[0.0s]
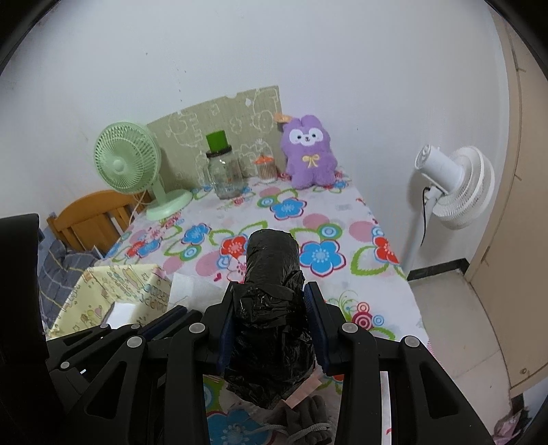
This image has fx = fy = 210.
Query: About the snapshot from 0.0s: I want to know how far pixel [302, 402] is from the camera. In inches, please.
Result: 6.0 inches
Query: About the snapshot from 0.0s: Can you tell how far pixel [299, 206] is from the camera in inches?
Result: 18.9 inches
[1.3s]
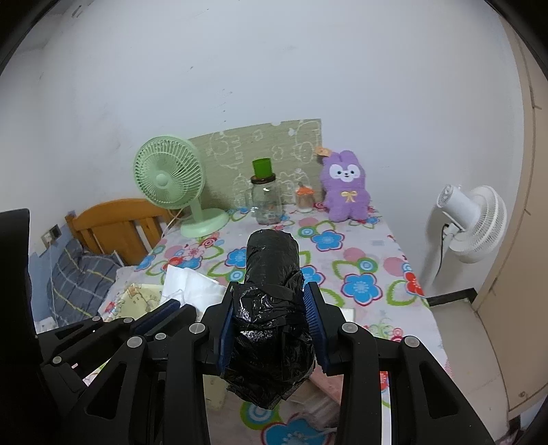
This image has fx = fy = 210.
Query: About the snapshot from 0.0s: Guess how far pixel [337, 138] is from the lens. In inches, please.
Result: 23.6 inches
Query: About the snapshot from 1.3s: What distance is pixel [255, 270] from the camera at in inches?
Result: 4.4 inches
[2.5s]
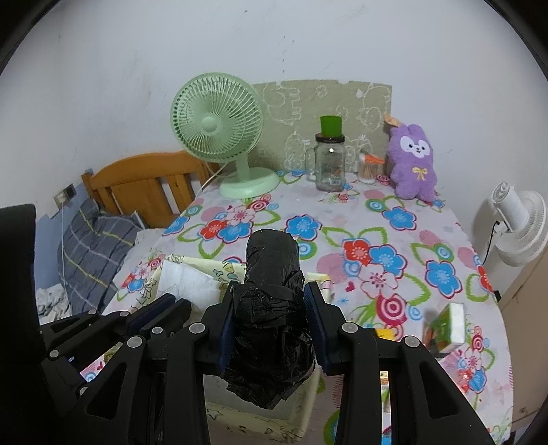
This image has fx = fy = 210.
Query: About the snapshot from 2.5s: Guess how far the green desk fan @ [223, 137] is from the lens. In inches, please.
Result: 15.9 inches
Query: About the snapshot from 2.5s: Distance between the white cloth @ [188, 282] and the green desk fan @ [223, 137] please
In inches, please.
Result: 13.6 inches
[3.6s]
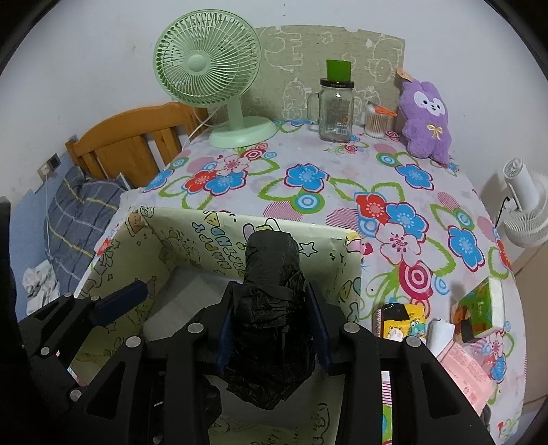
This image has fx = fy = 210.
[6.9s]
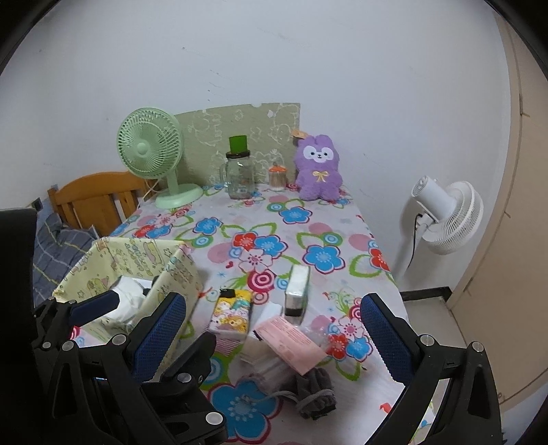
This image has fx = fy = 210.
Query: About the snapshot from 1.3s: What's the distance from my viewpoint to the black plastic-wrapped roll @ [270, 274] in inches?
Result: 4.2 inches
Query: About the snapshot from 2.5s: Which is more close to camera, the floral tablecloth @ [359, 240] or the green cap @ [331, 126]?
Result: the floral tablecloth
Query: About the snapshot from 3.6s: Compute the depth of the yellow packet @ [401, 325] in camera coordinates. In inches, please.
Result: 6.0 inches
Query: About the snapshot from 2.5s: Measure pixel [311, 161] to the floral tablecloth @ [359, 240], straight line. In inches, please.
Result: 13.9 inches
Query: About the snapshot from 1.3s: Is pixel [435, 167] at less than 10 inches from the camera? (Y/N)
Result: N
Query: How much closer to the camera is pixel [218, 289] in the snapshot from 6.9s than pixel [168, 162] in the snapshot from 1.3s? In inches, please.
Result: 5.0 inches
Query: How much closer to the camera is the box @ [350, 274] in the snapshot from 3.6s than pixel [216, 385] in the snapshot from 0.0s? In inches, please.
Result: 3.4 inches
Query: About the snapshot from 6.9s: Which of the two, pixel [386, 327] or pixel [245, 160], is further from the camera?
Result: pixel [245, 160]
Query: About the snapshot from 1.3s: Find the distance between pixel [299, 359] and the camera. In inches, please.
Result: 3.6 inches
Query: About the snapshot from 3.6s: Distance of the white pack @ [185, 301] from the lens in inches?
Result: 7.1 inches
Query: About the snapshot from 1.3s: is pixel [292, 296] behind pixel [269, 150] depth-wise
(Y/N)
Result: N
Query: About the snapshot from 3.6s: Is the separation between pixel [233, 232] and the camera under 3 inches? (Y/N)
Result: N
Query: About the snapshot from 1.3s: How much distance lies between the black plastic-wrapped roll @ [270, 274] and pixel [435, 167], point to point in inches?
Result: 32.1 inches
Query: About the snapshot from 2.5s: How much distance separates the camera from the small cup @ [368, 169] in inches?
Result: 20.1 inches
